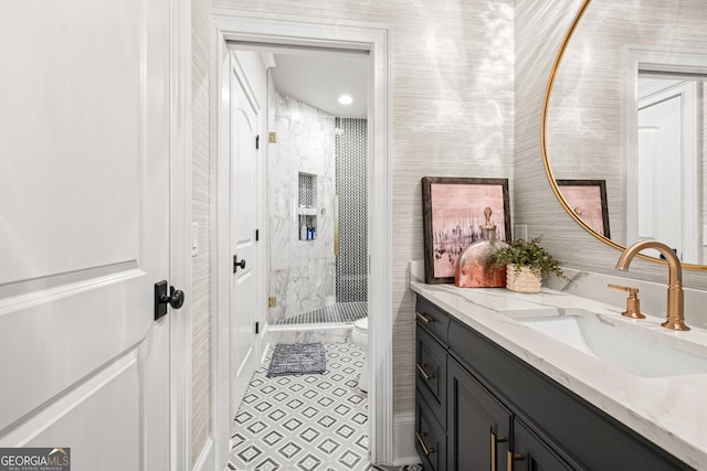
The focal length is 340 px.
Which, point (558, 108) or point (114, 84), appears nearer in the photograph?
point (114, 84)

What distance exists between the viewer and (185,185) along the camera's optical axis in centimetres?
116

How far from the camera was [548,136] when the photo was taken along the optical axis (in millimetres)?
1515

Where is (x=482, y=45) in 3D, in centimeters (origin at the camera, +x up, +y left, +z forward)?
(98, -66, 173)

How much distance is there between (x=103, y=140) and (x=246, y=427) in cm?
179

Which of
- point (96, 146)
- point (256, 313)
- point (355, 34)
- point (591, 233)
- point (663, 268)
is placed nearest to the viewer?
point (96, 146)

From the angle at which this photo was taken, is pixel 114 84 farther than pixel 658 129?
No

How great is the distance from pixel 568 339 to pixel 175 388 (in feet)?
4.34

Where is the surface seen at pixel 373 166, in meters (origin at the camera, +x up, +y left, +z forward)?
(0.34, -0.10, 1.65)

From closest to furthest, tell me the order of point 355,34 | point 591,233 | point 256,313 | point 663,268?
1. point 663,268
2. point 591,233
3. point 355,34
4. point 256,313

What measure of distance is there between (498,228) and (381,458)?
1.27m

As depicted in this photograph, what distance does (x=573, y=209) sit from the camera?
1401 mm

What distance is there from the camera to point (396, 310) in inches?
65.7

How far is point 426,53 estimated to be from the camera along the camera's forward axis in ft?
5.50

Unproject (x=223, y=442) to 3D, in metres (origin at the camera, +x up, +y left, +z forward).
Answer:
(-0.98, 0.61, 1.59)

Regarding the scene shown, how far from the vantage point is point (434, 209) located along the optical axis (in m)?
1.64

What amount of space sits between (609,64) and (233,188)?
1.87 m

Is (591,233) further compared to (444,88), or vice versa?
(444,88)

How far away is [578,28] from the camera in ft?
4.51

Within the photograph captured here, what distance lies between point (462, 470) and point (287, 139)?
344 centimetres

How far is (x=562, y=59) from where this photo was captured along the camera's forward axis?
1450 millimetres

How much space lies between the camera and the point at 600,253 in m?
1.29

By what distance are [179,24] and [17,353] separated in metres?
1.07
